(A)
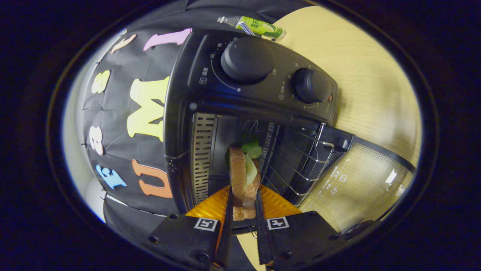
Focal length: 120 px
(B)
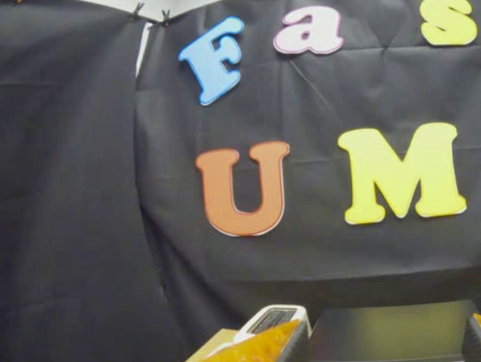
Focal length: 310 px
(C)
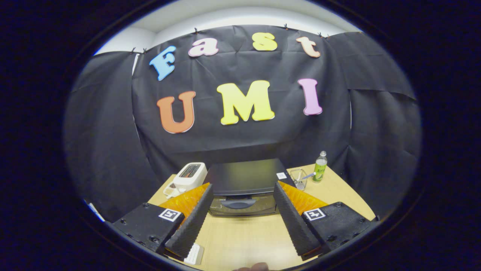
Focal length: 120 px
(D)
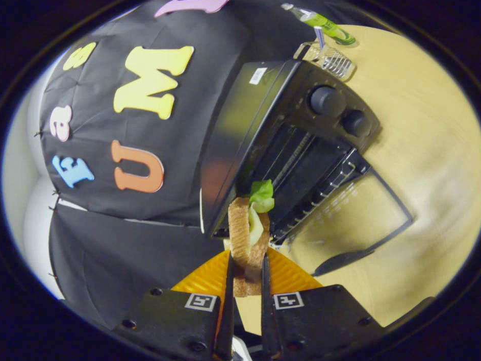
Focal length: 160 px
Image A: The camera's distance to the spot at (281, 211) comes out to 7.6 centimeters.
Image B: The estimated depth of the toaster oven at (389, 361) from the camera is 34.0 centimeters.
